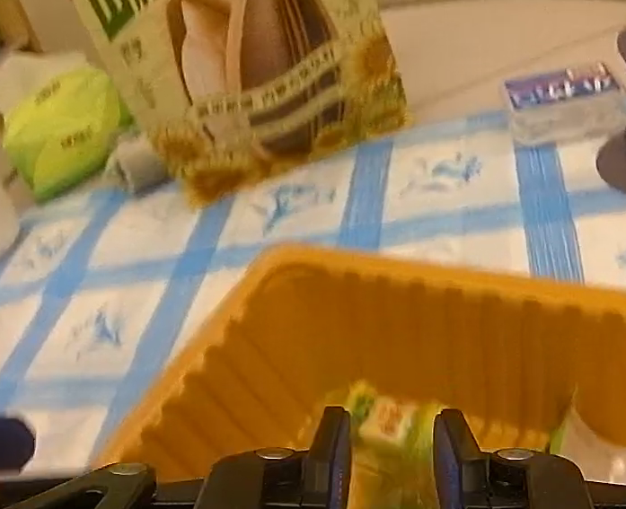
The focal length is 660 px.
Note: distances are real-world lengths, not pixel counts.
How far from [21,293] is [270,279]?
303 millimetres

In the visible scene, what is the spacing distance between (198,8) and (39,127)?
272 mm

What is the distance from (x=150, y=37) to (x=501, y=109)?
26.4 centimetres

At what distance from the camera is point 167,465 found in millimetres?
262

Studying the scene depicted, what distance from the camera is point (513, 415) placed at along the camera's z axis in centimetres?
27.1

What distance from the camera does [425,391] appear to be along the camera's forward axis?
29.6 cm

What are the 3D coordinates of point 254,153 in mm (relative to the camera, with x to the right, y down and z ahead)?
(-45, -75, 503)

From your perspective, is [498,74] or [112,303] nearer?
[112,303]

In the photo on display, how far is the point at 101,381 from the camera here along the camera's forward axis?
394 mm

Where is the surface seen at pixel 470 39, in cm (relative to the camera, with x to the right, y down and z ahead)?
(14.8, -20.7, 61.1)

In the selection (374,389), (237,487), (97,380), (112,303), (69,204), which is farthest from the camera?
(69,204)

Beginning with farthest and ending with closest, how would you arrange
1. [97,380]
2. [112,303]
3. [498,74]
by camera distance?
[498,74] → [112,303] → [97,380]

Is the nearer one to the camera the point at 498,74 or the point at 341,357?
the point at 341,357

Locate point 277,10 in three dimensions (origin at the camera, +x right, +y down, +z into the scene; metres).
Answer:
(-0.027, -0.167, 0.441)

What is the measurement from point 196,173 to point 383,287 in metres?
0.262

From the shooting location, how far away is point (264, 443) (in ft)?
0.977

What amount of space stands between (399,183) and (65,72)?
0.395m

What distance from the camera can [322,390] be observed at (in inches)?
12.64

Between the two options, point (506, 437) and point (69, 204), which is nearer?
point (506, 437)

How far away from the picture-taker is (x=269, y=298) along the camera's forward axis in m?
0.307

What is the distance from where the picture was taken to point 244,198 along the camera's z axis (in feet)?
1.668

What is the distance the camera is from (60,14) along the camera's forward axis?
4.223ft

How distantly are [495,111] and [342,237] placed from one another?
0.542ft
